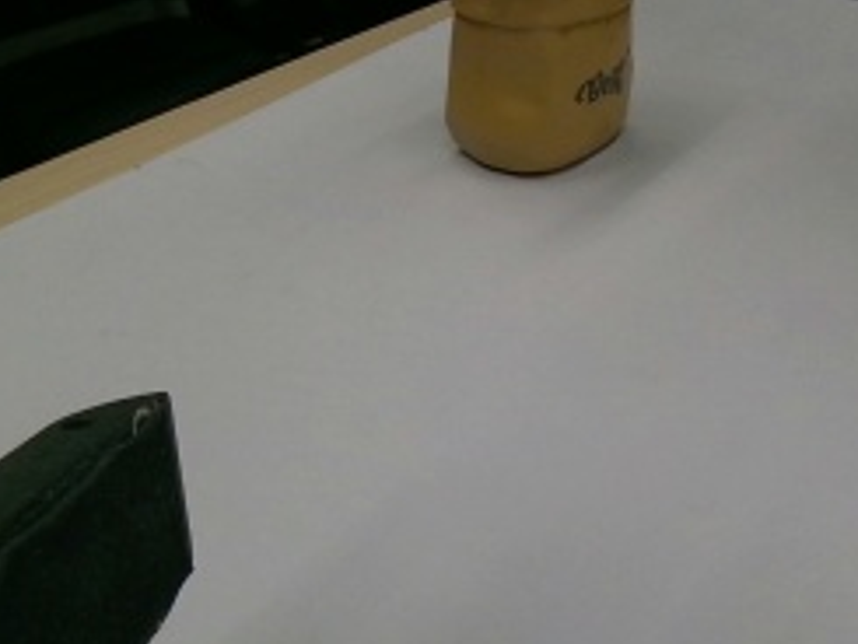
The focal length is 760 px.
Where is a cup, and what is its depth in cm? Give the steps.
Pixel: (541, 85)
Edge pixels: (450, 85), (628, 85)
Span in pixels = 628 - 450 = 178 px
Real span ≈ 7.5 cm
Depth = focal length × real span / span in pixels = 760 × 7.5 / 178 = 32.0 cm
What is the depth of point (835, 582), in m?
0.176
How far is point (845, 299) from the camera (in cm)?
25.4
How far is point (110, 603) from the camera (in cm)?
7.7
